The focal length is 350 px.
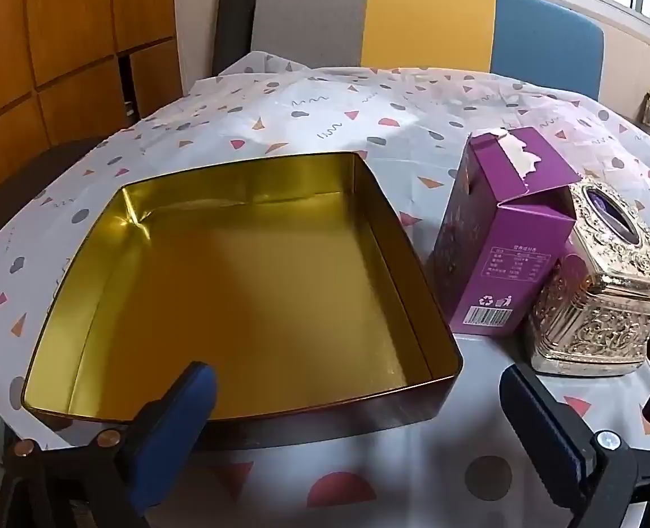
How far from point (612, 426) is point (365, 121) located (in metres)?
0.552

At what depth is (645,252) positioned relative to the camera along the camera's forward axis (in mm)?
171

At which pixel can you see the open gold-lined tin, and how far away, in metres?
(247,286), 0.292 metres

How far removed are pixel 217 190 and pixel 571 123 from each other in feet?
2.193

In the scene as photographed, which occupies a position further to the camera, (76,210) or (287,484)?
(76,210)

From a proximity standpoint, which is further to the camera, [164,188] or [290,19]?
[290,19]

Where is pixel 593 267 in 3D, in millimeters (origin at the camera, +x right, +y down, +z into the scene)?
(164, 2, 167)

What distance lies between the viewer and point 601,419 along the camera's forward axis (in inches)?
7.11

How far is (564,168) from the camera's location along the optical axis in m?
0.170

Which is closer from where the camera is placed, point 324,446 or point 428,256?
point 324,446

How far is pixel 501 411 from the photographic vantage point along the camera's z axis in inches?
7.83

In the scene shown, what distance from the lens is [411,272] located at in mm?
240

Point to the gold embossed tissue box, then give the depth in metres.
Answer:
[609, 286], 0.159 metres

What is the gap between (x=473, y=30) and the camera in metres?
0.765

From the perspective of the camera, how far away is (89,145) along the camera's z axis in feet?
2.111

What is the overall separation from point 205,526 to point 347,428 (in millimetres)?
108

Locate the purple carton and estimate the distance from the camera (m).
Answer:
(507,236), 0.186 m

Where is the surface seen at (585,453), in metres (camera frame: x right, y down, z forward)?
(0.058, 0.044, 0.054)

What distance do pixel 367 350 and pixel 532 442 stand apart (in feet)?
0.551

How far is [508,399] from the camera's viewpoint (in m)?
0.095
